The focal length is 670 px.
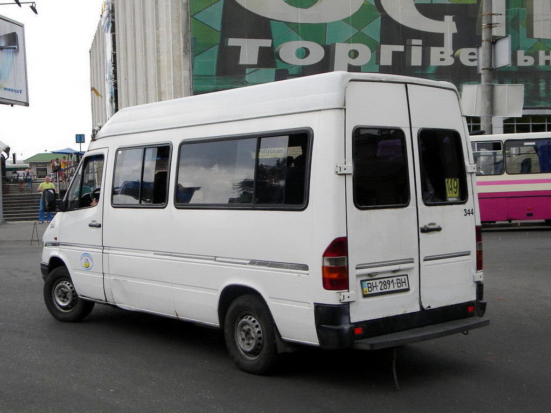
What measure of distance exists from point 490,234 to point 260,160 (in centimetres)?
1509

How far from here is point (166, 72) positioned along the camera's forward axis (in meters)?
38.9

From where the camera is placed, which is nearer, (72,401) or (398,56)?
(72,401)

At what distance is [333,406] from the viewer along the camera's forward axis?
5176 millimetres

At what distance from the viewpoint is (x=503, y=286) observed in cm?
1041

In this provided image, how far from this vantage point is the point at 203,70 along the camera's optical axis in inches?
1314

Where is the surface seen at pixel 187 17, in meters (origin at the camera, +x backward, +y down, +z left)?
(-34.56, -9.69, 4.50)

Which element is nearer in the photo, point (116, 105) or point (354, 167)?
point (354, 167)

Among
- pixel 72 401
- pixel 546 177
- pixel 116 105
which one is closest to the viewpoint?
pixel 72 401

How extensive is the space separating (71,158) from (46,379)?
1940 inches

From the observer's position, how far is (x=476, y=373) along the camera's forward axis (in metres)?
6.00

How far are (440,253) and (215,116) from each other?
2.47 metres

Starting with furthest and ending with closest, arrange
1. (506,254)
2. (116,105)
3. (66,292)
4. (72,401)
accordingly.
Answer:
(116,105), (506,254), (66,292), (72,401)

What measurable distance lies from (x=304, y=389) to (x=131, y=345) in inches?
95.4

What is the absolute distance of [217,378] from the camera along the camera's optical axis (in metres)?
5.96

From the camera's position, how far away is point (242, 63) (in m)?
33.3

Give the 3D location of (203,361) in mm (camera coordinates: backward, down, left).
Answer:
(-6574, 1507, 698)

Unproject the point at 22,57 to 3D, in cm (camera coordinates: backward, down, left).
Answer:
(-3066, -678, 1149)

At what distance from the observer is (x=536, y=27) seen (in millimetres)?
34562

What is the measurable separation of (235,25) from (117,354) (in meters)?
28.4

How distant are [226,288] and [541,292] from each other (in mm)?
5655

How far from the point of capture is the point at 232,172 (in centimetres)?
628

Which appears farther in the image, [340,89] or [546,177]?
[546,177]
